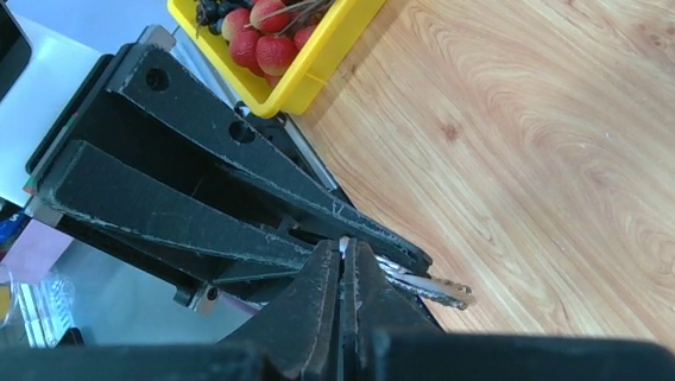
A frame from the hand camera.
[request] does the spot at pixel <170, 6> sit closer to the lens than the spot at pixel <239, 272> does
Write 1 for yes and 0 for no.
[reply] 0
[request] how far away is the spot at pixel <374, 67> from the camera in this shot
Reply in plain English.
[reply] As far as I can tell, the spot at pixel <374, 67> is 50.5 cm from the camera.
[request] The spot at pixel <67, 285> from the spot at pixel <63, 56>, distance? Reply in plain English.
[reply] The distance from the spot at pixel <67, 285> to the spot at pixel <63, 56> is 70.7 cm.
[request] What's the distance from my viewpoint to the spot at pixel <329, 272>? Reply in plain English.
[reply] The depth at the spot at pixel <329, 272> is 11.3 cm.
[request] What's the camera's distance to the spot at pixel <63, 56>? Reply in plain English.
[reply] As far as I can tell, the spot at pixel <63, 56> is 16.8 cm from the camera.
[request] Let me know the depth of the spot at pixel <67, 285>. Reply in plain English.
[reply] From the viewpoint of this photo, the spot at pixel <67, 285> is 77.1 cm away.
